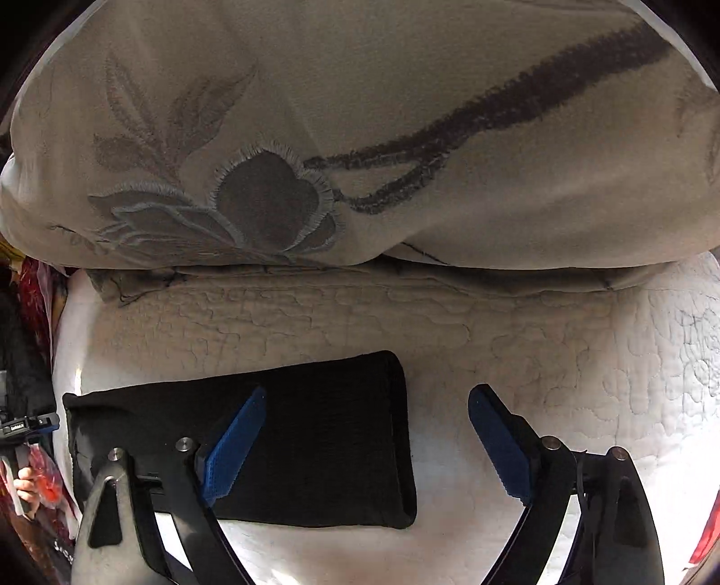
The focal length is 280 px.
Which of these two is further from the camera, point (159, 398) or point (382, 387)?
point (159, 398)

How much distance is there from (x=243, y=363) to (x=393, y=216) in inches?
5.74

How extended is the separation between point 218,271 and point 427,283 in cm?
17.3

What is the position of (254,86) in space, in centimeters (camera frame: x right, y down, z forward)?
(-2.5, -4.9, 4.3)

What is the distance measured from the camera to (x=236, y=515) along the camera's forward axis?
0.12m

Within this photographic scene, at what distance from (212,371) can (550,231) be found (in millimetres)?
211

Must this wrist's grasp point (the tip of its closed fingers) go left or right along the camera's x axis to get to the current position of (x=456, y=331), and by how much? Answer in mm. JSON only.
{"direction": "right", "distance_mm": 47}

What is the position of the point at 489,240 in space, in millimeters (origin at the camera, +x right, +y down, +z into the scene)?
(40, -22, 82)

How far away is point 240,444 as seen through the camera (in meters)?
0.08

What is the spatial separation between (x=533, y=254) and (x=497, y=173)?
4.6 cm

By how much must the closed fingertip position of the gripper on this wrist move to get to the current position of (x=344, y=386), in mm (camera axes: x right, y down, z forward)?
(-13, 5, 14)

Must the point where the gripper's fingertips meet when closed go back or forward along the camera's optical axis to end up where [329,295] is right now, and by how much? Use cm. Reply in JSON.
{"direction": "forward", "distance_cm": 4.4}

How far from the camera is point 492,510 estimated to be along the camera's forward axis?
4.10 inches

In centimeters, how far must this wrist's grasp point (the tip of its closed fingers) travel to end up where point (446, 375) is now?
4.1

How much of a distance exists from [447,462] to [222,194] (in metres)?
0.15

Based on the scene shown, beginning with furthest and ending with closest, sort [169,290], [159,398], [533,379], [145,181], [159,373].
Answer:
1. [169,290]
2. [159,373]
3. [159,398]
4. [533,379]
5. [145,181]

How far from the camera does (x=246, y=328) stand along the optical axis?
18.1 cm

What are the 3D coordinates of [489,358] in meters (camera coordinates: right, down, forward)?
(0.064, 0.026, 0.134)

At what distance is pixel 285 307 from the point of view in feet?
0.59

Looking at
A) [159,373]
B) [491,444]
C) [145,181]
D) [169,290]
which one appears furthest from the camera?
[169,290]

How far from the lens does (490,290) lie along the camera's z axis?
143mm

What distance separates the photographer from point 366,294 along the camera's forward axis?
16.6cm

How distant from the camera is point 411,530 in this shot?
11.1 cm

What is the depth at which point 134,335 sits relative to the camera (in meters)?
0.22

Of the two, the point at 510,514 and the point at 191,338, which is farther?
the point at 191,338

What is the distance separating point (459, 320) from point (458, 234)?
7.4 centimetres

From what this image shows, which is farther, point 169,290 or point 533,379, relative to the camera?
point 169,290
